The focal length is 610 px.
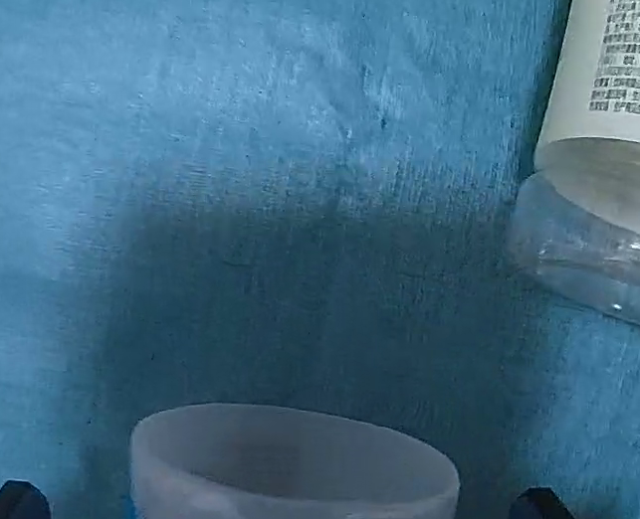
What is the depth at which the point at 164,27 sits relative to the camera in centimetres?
13.6

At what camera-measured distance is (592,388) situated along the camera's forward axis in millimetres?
149

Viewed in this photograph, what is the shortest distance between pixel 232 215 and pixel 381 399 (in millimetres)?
55

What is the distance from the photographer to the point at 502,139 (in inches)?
5.73

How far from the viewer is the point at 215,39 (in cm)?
13.8

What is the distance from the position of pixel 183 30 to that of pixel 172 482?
10.3cm

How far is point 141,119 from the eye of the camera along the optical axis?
136 mm

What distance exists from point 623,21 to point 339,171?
72mm

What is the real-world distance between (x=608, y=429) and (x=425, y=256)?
7.1 centimetres

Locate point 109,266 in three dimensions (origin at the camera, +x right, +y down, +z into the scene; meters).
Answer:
(-0.048, 0.001, 0.135)

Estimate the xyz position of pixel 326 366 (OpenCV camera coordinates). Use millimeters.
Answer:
(2, 25, 141)

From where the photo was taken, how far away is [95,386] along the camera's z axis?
0.135 metres

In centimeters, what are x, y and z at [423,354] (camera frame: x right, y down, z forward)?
(2.5, 2.2, 14.3)

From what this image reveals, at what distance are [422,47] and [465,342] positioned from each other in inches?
2.85

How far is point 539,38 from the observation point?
0.147 meters

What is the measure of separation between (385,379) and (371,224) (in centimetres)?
3.6

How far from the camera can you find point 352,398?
0.142 metres

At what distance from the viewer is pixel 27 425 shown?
0.133 m
